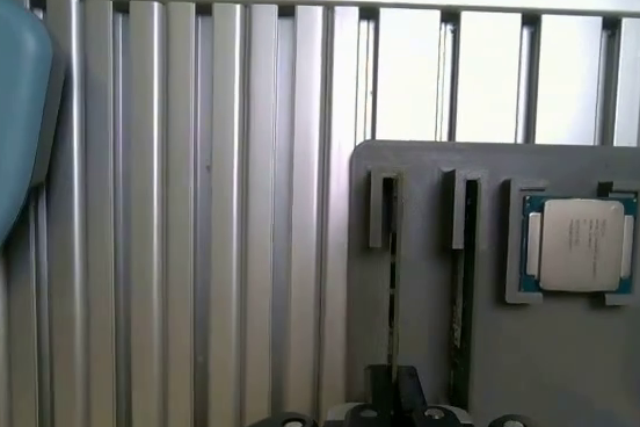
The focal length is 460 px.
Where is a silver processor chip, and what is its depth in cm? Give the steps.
Pixel: (581, 253)
Edge pixels: (579, 292), (584, 199)
Span in the image = √((584 - 579)² + (292 - 199)²) = 93 px
Actual span ≈ 4.2 cm
Distance = focal length · actual span / span in the image = 460 · 4.2 / 93 = 20.8 cm
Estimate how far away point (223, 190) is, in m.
0.23
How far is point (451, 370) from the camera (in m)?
0.22
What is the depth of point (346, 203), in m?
0.23
